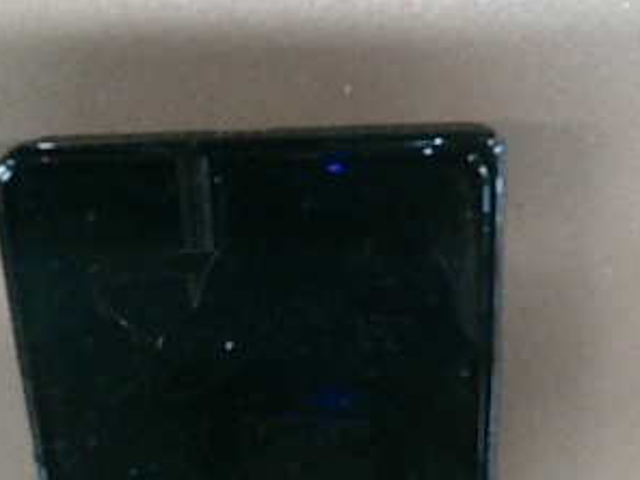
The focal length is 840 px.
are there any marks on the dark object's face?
yes, it has some light specks and faint scratch-like lines or reflections.
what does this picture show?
a glossy black, phone-like slab with rounded corners is lying on a plain brownish-grey surface, with its lower part cut off by the frame.
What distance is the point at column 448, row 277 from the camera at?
Estimated at 11.2 cm.
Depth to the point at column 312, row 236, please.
Approximately 11.2 cm.
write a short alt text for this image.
blurry close-up of a shiny black device on a dull brownish surface.
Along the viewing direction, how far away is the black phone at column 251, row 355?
Looks like 11.7 cm.
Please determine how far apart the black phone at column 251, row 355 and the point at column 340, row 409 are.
Somewhere around 1.5 cm.
